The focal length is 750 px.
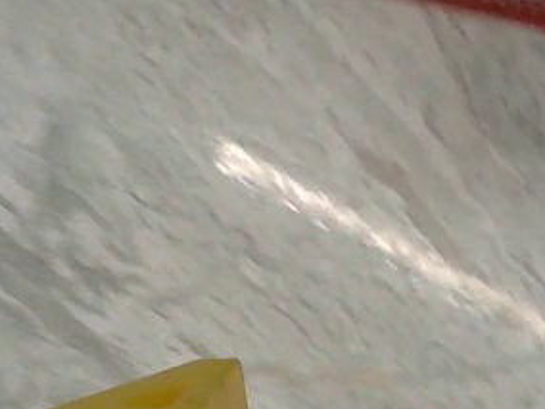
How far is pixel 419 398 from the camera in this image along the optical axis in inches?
6.17

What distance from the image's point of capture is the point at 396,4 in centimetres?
13.3

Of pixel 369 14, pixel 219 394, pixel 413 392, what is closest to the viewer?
pixel 219 394

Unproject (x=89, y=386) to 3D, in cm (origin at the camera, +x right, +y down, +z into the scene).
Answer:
(-4.1, 4.1, 19.0)

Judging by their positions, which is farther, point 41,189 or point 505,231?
point 41,189

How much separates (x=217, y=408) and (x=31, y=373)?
4.71 inches

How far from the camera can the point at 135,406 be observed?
84mm

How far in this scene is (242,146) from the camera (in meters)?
0.155

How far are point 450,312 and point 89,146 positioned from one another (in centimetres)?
8.4

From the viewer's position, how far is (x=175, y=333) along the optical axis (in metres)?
0.175

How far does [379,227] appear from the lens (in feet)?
0.487

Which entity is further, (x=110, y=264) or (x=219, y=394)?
(x=110, y=264)

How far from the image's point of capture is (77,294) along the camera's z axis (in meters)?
0.183

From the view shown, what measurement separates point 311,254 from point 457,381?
0.039m

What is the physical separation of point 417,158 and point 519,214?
0.071ft

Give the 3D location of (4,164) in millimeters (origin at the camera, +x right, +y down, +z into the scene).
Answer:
(-59, -10, 179)

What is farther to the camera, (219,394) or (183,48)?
(183,48)

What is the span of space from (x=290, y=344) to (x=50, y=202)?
62 mm

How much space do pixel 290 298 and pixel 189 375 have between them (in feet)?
0.236

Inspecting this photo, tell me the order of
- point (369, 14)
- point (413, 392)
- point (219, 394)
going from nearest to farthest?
point (219, 394) → point (369, 14) → point (413, 392)

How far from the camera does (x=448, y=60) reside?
0.133m

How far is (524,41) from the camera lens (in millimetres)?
126

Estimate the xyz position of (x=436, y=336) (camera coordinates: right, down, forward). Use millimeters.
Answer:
(33, 26, 151)
